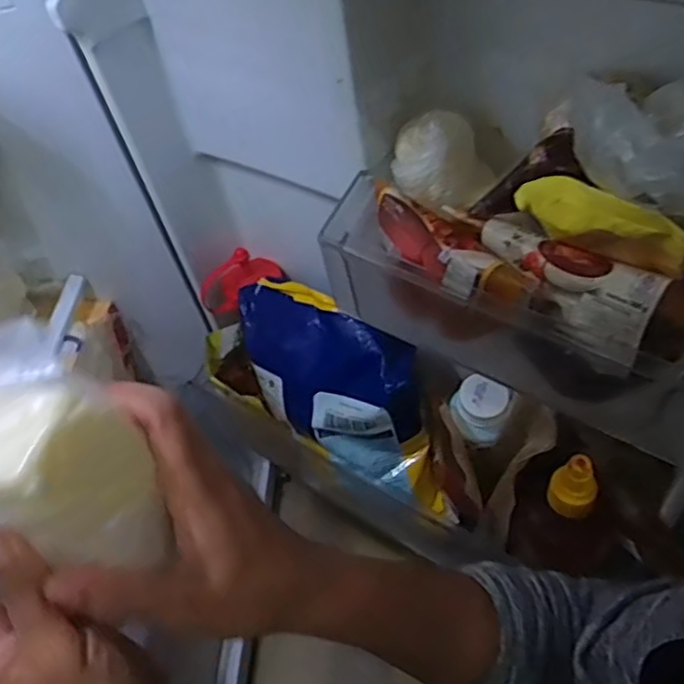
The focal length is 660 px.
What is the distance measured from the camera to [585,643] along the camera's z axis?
37.5cm

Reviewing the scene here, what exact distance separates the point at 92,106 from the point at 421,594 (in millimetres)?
464

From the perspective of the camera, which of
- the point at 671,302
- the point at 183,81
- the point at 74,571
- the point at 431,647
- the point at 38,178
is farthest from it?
the point at 38,178

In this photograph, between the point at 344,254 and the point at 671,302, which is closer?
the point at 671,302

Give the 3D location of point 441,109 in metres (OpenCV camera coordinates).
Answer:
(0.054, -0.125, 0.356)

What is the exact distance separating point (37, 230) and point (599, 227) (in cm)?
57.1

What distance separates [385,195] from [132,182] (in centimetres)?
35.9

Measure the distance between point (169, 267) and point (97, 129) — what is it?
17.2 cm

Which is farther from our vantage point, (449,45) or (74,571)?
(449,45)

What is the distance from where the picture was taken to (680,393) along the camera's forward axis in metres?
0.270

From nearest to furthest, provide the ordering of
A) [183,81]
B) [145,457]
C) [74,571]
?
[74,571] → [145,457] → [183,81]

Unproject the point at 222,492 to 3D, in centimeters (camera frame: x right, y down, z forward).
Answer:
(-5.9, 7.5, 32.7)

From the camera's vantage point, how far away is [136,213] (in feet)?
2.126

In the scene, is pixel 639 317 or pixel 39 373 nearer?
pixel 639 317

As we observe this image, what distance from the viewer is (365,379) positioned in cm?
55.7

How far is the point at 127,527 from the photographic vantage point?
1.029 feet

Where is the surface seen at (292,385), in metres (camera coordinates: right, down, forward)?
(-0.045, 0.039, 0.592)

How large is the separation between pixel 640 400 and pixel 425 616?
17.7 centimetres

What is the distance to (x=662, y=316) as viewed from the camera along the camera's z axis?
10.50 inches

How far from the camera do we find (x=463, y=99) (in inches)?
14.14

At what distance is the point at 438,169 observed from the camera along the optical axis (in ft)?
1.159

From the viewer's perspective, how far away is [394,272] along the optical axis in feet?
1.075

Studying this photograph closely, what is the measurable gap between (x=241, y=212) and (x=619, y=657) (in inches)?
18.27
